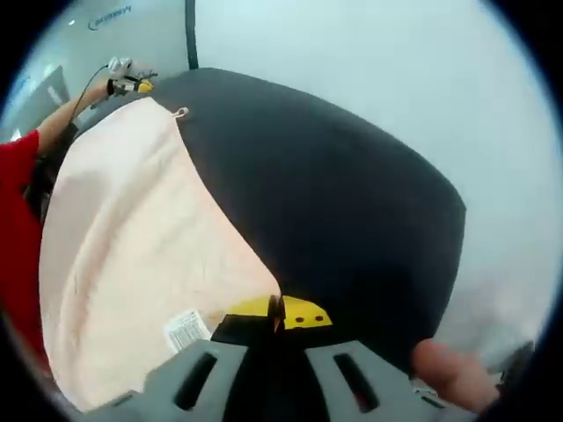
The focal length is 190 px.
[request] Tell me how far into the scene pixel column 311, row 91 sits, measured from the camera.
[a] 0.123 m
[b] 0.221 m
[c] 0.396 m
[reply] [c]
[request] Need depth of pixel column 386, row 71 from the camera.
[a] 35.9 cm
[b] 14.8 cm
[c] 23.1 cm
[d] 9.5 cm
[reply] [c]
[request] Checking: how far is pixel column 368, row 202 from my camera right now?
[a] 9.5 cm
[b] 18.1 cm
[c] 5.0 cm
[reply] [b]
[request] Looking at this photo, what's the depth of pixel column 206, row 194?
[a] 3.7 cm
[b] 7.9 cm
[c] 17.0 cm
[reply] [c]
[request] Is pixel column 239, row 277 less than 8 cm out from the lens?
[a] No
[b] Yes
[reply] [a]
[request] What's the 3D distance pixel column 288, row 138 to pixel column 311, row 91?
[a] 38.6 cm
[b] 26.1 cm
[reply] [b]
